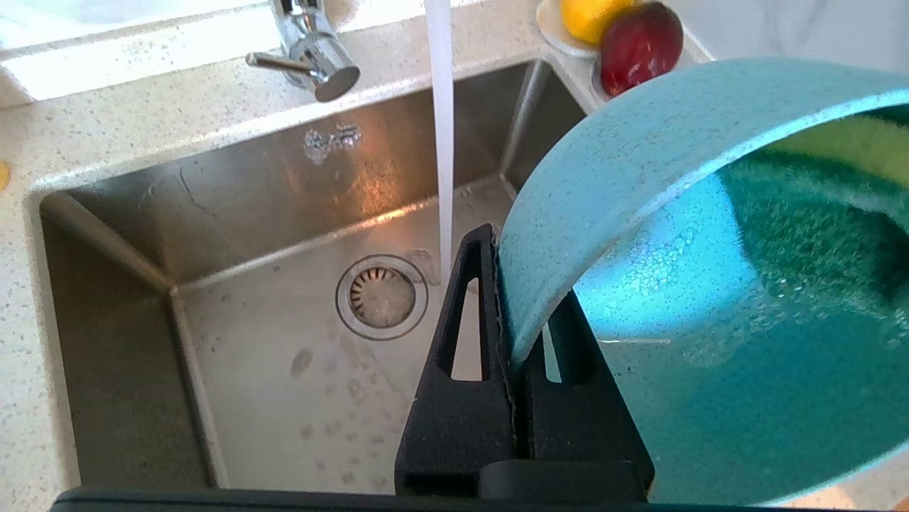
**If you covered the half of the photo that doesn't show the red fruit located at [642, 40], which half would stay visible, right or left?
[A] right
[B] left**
[A]

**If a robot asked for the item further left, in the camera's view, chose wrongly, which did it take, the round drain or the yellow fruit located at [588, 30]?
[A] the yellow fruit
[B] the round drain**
[A]

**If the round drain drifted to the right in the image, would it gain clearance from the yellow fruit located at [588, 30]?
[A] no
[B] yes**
[A]

